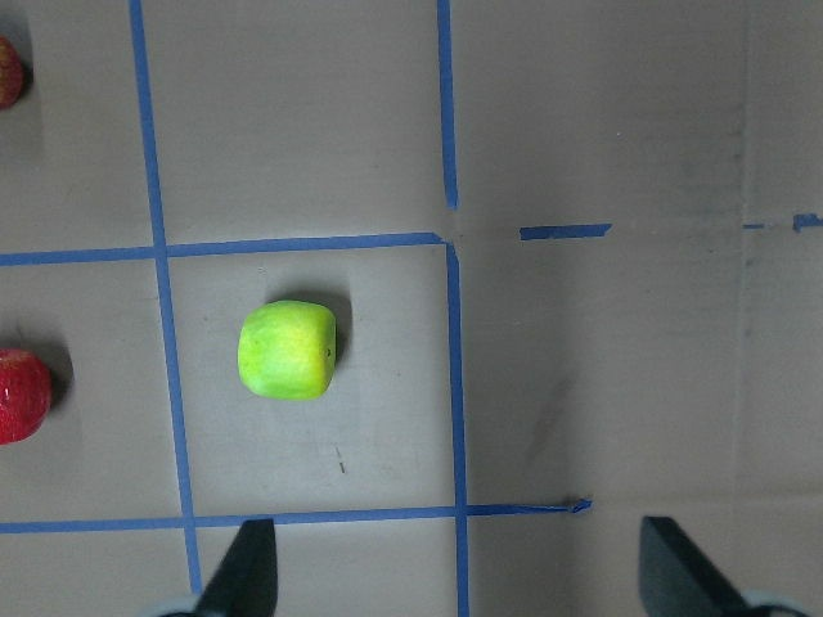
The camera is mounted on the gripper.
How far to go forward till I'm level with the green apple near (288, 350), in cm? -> 27.3cm
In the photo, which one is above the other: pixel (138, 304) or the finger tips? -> Pixel (138, 304)
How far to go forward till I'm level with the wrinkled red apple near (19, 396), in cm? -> 29.6cm
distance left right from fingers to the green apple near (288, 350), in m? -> Left 0.104m
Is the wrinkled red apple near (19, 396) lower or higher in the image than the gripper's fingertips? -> Higher
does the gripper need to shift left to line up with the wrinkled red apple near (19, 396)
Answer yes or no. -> Yes
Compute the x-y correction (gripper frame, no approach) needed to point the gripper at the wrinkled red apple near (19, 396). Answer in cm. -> Left 31.8cm, down 4.0cm
